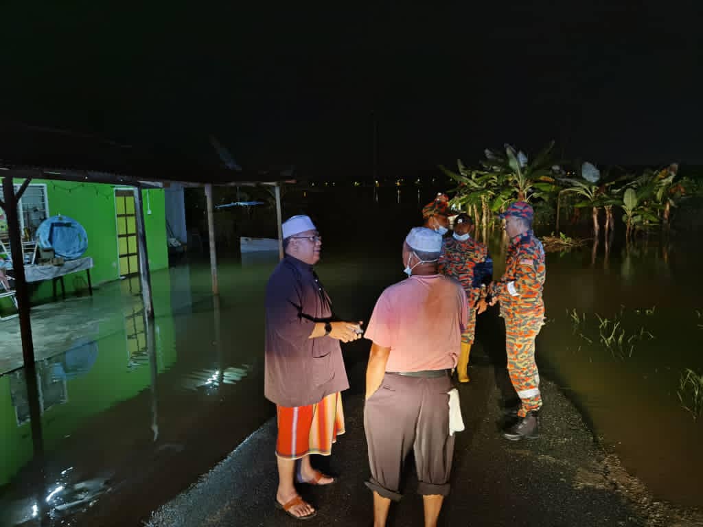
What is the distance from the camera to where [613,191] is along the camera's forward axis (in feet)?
55.8

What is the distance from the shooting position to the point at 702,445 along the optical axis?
3.70 meters

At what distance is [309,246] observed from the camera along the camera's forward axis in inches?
115

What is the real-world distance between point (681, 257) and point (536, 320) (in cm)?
1224

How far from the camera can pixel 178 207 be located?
17734 mm

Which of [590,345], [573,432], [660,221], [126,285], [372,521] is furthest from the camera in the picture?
[660,221]

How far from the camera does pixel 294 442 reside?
2.97m

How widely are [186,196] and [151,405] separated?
2099cm

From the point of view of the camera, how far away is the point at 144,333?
7527mm

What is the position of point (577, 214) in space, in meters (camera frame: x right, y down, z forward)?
(9.54, -2.08, 20.44)

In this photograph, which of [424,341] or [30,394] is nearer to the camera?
[424,341]

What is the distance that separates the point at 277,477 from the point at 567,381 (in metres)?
3.29

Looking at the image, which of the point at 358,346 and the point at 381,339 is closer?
the point at 381,339

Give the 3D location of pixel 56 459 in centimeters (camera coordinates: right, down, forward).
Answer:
(-234, 156, 384)

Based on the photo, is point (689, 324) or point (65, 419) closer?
point (65, 419)

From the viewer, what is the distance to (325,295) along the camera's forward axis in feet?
10.00

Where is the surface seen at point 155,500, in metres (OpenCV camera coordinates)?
(-1.31, 1.58, 3.23)

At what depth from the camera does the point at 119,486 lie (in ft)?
11.2

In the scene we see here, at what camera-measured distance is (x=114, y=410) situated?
4781 mm

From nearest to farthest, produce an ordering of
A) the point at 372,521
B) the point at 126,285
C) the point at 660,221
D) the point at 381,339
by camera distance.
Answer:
the point at 381,339
the point at 372,521
the point at 126,285
the point at 660,221

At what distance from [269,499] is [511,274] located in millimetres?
2363

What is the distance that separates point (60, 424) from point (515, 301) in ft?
13.8

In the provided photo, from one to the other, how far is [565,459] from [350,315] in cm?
502
